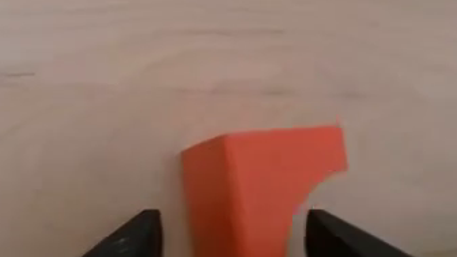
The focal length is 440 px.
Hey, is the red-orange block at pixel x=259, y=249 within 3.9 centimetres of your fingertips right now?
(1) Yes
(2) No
(1) Yes

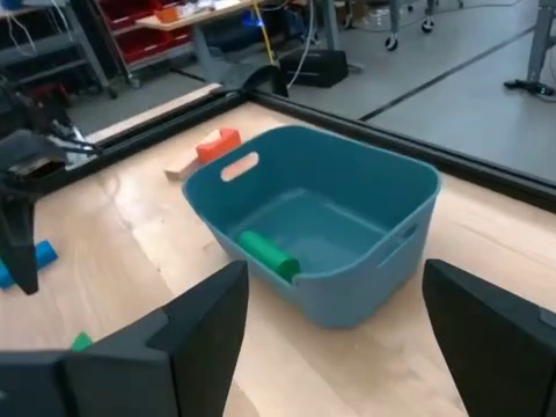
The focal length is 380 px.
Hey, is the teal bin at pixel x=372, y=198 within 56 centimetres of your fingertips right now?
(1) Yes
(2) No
(1) Yes

